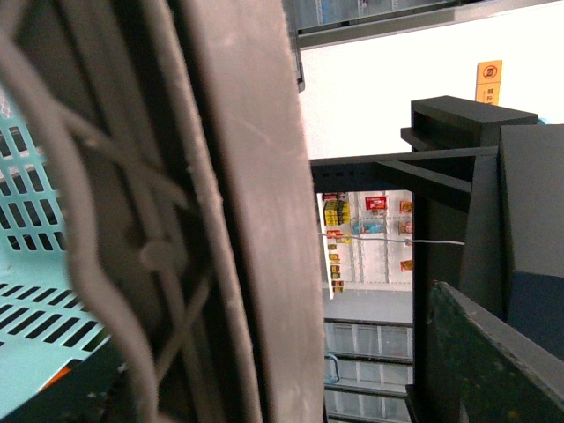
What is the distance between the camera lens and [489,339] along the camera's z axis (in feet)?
0.248

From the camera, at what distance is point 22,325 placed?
0.249 meters

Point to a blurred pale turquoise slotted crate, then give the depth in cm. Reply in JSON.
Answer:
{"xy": [26, 219], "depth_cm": 29.2}

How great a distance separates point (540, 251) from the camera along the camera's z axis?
24.3cm

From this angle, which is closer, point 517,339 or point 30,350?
point 517,339

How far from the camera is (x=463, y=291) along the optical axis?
281 mm

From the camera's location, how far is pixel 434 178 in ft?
1.668

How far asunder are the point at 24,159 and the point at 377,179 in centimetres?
52.0

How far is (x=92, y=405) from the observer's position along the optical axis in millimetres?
69

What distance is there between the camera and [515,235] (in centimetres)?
26.6

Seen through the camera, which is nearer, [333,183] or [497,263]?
[497,263]

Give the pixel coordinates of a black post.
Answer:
[436, 255]

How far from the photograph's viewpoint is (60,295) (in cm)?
27.7

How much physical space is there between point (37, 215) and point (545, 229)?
407 mm

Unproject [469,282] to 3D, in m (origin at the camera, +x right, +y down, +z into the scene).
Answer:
(0.156, 0.056, 0.290)

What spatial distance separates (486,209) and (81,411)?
42.5 cm

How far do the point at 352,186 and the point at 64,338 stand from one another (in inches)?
20.90

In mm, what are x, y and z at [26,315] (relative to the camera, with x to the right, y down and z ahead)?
(-189, 74, 259)

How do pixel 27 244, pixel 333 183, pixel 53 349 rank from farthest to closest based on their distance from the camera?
pixel 333 183 → pixel 27 244 → pixel 53 349
